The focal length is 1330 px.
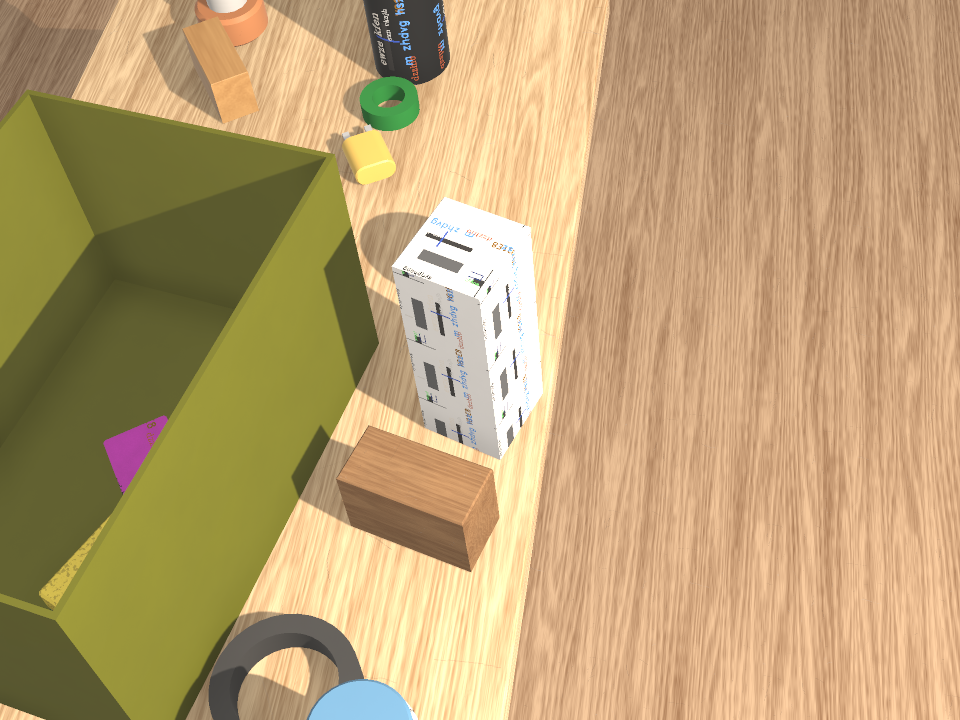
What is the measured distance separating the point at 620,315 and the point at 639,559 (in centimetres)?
41.6

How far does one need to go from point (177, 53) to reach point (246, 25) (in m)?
0.081

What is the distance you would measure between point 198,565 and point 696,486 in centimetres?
105.1

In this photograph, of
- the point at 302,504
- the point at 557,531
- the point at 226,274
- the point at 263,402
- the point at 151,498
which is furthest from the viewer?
the point at 557,531

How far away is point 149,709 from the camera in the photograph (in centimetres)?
87.2

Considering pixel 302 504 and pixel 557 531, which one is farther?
pixel 557 531

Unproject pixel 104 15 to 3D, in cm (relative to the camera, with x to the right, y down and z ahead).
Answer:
(-72.4, -66.5, 256.0)

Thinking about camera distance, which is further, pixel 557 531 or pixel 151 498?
pixel 557 531

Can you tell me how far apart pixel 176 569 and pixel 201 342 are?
311mm

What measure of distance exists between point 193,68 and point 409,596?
2.135 feet

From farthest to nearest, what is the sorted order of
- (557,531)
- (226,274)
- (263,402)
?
(557,531)
(226,274)
(263,402)

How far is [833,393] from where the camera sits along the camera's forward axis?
1.895 metres

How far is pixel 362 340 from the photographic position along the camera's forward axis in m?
1.079

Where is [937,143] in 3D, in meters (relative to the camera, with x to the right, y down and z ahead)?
(0.749, -0.355, 2.173)

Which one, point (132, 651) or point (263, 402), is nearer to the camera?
point (132, 651)

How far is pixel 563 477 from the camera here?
184.8cm

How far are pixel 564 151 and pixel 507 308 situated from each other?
1.143 ft

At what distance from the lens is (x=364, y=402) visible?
1.082m

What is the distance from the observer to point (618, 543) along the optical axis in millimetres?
1779

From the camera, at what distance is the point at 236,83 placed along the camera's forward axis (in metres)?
1.270

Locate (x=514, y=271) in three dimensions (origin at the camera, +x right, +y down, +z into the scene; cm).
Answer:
(2.4, -6.1, 91.8)

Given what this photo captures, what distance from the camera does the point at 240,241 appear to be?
1.064m

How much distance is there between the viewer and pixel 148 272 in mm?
1152
